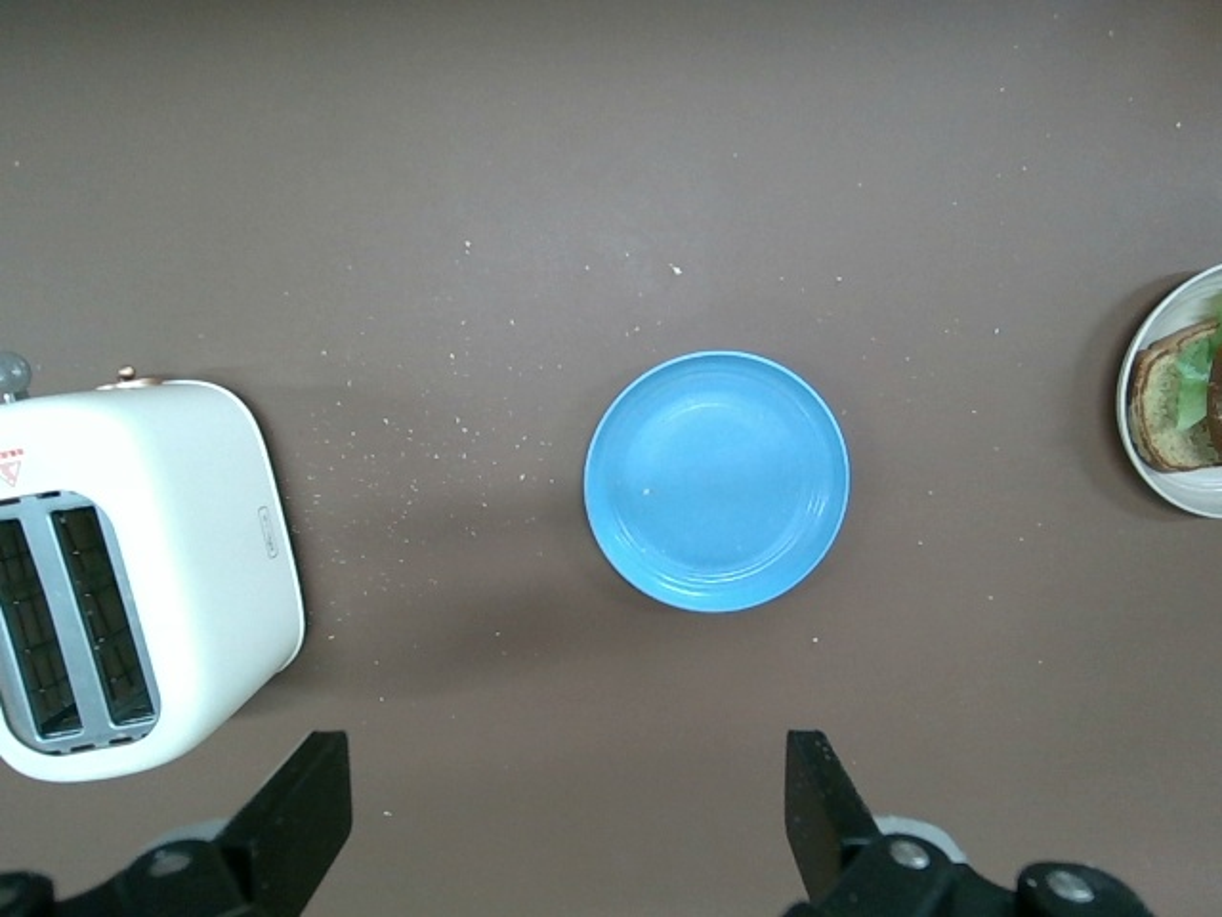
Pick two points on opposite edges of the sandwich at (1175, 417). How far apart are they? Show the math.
Actual size ≈ 10.4 cm
Opposite edges: (1175, 333), (1175, 470)
Size in pixels = 470 - 333 = 137 px
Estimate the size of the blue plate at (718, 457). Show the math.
Actual size ≈ 19.7 cm
Opposite edges: (585, 481), (848, 481)
Size in pixels = 848 - 585 = 263 px
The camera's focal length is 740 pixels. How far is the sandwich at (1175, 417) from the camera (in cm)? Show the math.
Distance from the camera = focal length × actual size / size in pixels = 740 × 10.4 / 137 = 56.2 cm
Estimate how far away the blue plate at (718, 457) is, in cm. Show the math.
Distance from the camera = focal length × actual size / size in pixels = 740 × 19.7 / 263 = 55.4 cm
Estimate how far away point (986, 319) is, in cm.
56.3
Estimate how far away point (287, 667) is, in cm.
58.5
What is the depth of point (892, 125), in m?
0.539
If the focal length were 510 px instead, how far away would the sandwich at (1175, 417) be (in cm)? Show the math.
Distance from the camera = focal length × actual size / size in pixels = 510 × 10.4 / 137 = 38.7 cm
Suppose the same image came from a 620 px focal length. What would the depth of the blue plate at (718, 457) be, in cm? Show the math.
Distance from the camera = focal length × actual size / size in pixels = 620 × 19.7 / 263 = 46.4 cm
